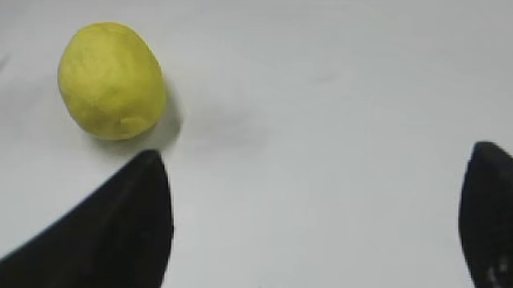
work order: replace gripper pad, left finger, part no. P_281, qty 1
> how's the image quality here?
it's a bit soft and low-res, but bright enough to see things clearly.
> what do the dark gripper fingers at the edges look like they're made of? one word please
plastic
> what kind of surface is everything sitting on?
a plain white surface
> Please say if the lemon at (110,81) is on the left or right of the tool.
left
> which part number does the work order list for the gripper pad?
part no. P_281
